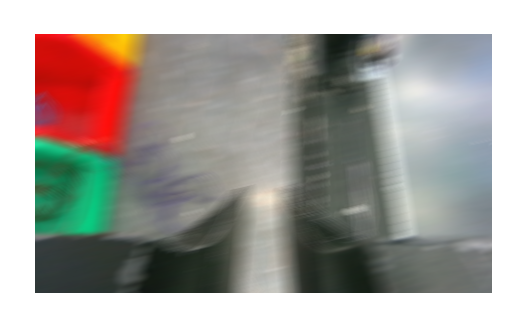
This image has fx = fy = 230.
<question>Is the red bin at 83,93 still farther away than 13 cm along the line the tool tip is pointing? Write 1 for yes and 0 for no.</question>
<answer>1</answer>
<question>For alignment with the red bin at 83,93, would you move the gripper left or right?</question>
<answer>left</answer>
